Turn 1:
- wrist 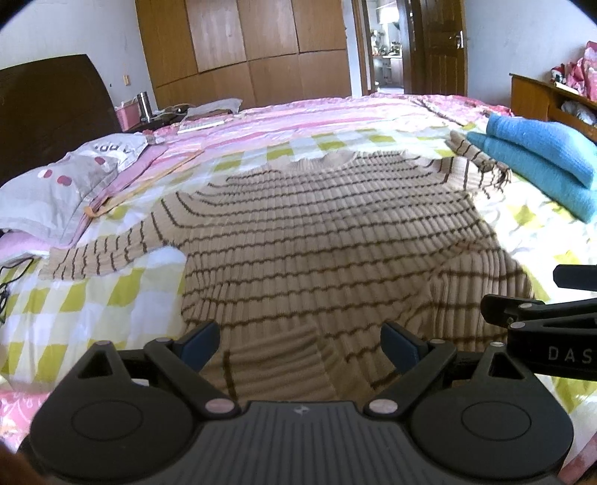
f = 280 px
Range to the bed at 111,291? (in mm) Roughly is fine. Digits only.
292
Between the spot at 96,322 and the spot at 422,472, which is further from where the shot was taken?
spot at 96,322
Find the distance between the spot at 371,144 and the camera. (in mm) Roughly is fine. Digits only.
525
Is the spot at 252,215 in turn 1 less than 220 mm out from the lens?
nope
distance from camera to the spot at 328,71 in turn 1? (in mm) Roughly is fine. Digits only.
1946
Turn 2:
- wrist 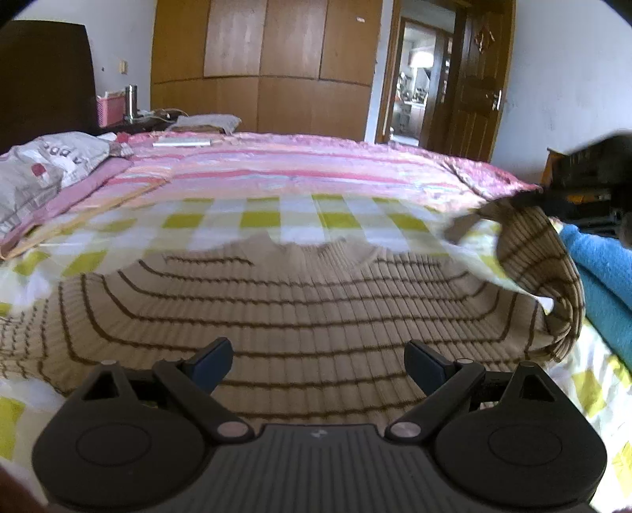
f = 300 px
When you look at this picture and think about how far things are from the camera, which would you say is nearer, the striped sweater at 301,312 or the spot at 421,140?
striped sweater at 301,312
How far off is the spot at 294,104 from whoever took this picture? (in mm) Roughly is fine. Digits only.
1883
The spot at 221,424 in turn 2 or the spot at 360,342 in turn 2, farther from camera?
spot at 360,342 in turn 2
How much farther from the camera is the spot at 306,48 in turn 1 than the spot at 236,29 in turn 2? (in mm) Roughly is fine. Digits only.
329
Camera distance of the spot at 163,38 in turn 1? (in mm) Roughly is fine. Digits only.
1526
